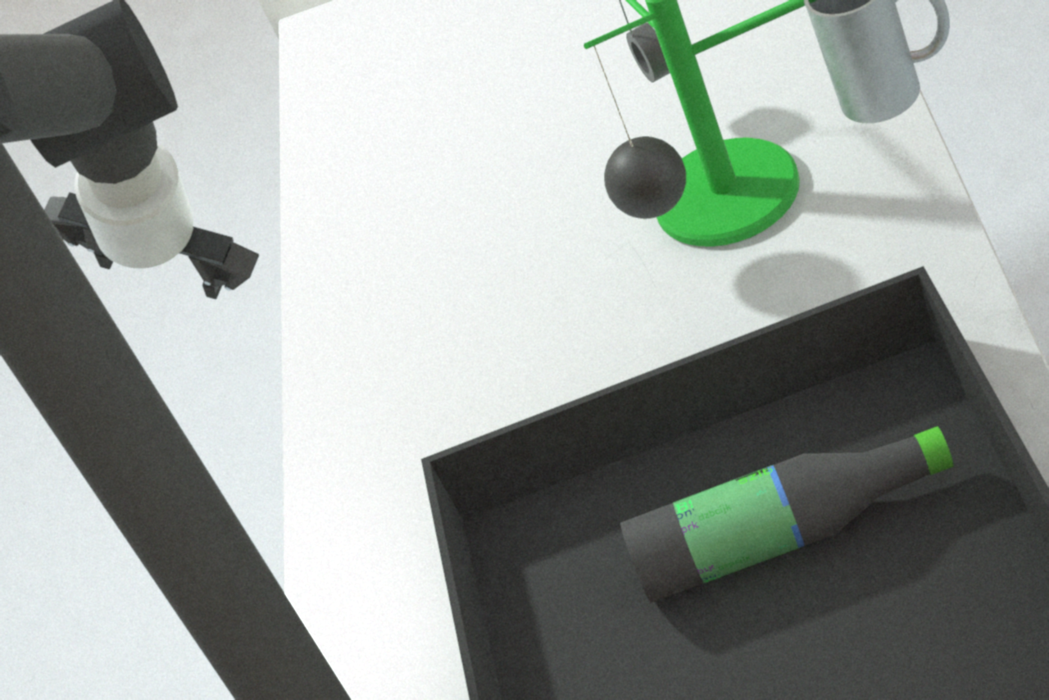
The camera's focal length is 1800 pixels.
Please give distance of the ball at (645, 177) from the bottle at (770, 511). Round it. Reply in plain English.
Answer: Roughly 32 cm in a straight line.
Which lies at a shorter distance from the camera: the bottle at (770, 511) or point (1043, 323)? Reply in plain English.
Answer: the bottle at (770, 511)
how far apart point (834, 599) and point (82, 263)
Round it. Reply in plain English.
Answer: approx 234 cm
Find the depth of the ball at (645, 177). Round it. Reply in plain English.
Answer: The camera is 142 cm from the ball at (645, 177).
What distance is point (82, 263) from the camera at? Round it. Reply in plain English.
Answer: Around 331 cm.
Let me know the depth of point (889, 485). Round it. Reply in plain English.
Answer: That's 125 cm.
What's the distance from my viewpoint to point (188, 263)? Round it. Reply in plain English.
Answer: That's 321 cm.
